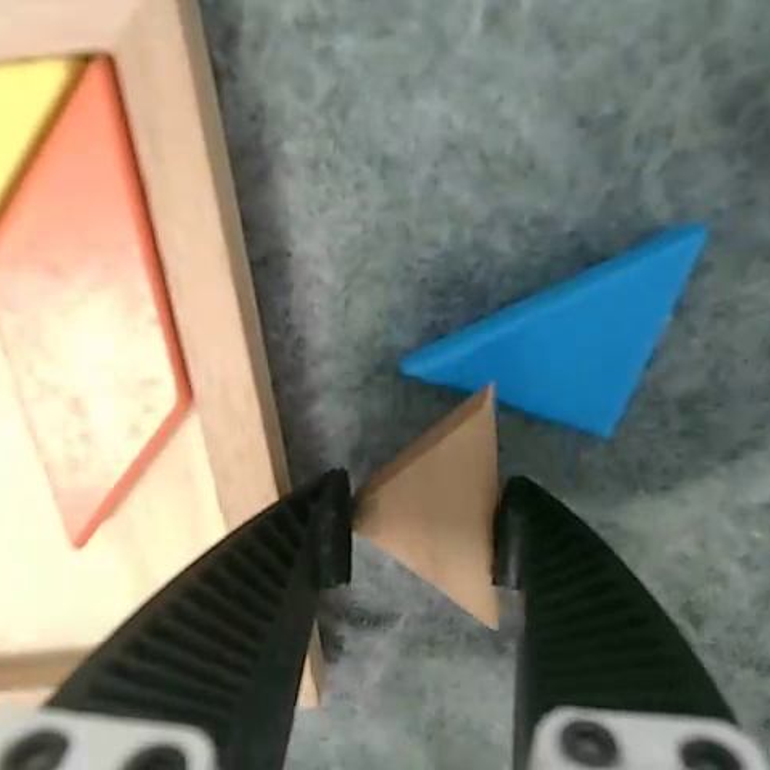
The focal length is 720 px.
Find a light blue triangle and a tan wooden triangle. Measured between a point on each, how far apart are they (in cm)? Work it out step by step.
Light blue triangle: pixel (565, 353), depth ≈ 10.8 cm
Tan wooden triangle: pixel (425, 509), depth ≈ 11.3 cm
Gap in the image plane ≈ 3.2 cm
Depth gap = 11.3 − 10.8 = 0.5 cm
Distance = √(gap in the image plane² + depth gap²) = √(3.2² + 0.5²) = 3.2 cm
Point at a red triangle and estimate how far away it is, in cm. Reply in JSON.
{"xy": [69, 268], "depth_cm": 10.1}
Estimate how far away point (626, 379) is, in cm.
10.9
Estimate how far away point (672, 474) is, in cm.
12.4
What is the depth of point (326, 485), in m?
0.115
